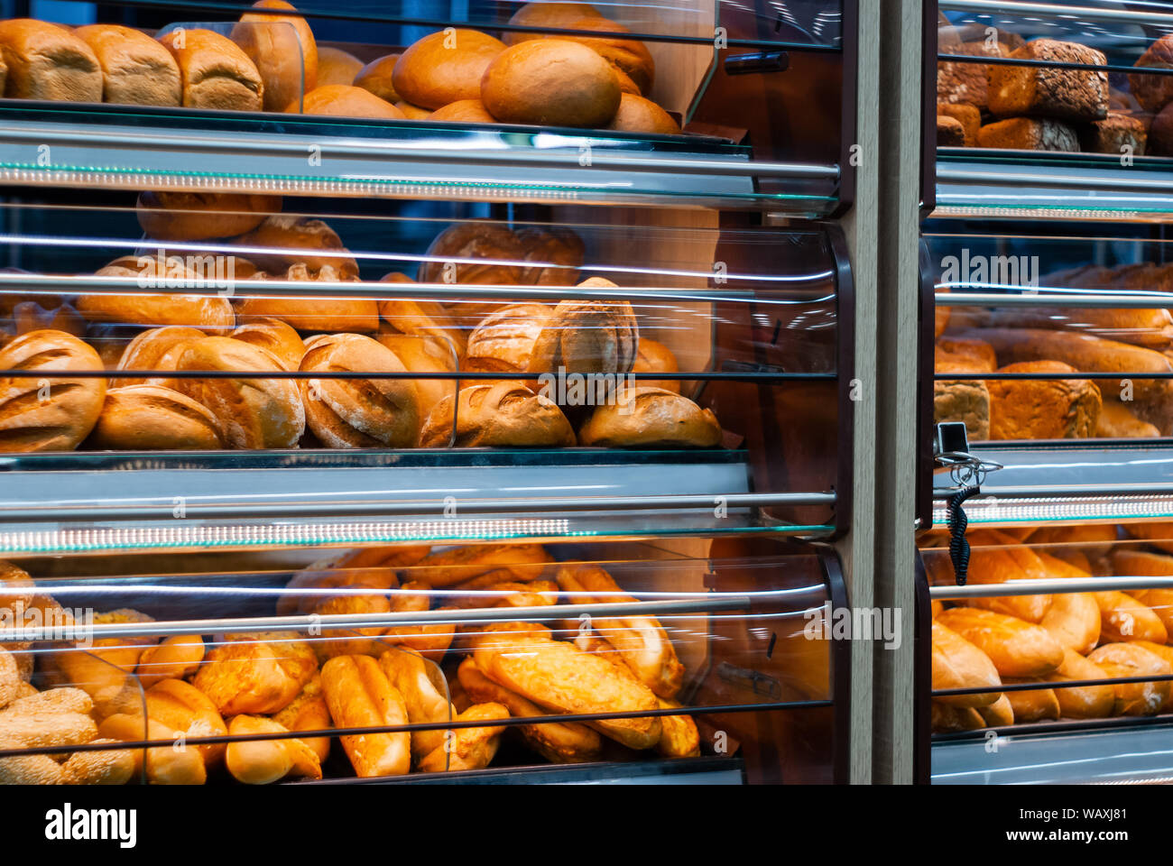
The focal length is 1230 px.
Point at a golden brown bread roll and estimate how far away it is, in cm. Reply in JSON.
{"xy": [569, 683], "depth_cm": 144.6}
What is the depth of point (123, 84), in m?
1.390
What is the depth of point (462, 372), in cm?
150.1
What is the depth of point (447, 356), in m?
1.498
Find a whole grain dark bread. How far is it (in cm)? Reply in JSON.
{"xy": [1050, 84], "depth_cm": 166.7}
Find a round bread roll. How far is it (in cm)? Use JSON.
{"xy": [497, 419], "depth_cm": 145.8}
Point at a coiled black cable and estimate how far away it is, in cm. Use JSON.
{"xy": [960, 533], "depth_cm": 152.6}
